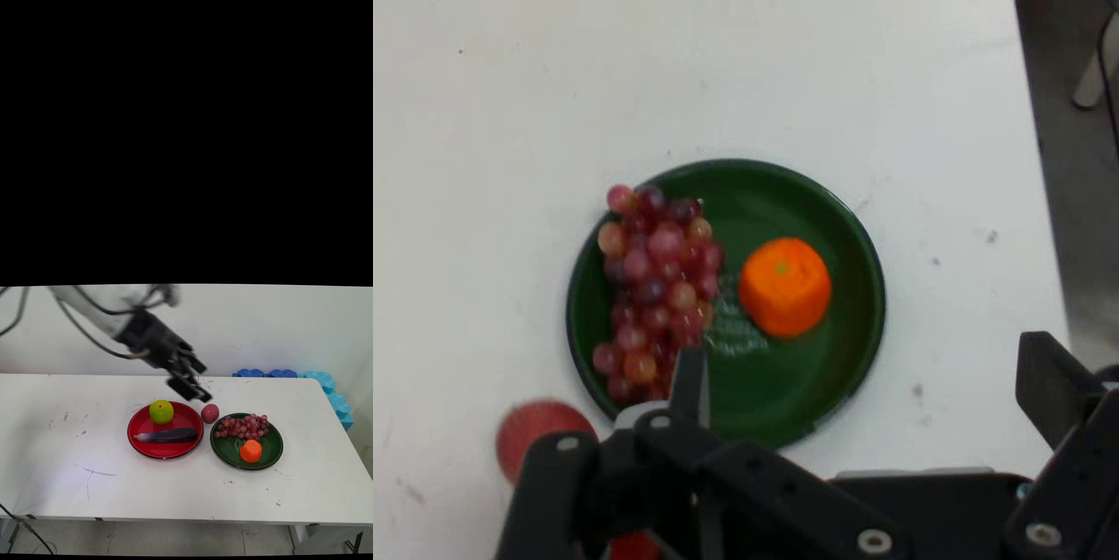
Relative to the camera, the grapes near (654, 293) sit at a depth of 46.4 cm.
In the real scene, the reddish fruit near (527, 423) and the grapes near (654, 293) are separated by 11.2 cm, point to point.
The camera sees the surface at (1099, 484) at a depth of 10.5 cm.
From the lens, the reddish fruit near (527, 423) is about 43.8 cm away.
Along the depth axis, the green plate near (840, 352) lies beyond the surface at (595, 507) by 37.3 cm.
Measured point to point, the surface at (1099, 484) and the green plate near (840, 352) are 39.3 cm apart.
